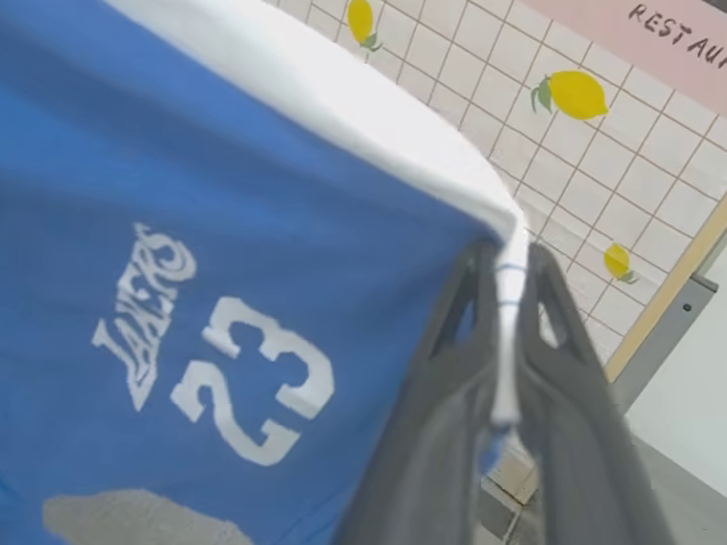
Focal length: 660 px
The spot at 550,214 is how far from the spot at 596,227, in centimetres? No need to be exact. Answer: 5 centimeters.
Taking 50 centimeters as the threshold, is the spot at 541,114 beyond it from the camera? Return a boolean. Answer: True
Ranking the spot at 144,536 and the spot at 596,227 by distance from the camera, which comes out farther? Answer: The spot at 596,227.
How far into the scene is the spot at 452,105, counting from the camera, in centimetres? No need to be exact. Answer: 76 centimeters.
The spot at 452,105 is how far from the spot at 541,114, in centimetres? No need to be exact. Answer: 11 centimeters.
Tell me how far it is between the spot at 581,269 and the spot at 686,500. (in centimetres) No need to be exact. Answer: 51 centimeters.
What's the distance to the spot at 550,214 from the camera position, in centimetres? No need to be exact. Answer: 74 centimeters.
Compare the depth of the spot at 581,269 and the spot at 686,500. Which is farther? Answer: The spot at 686,500.
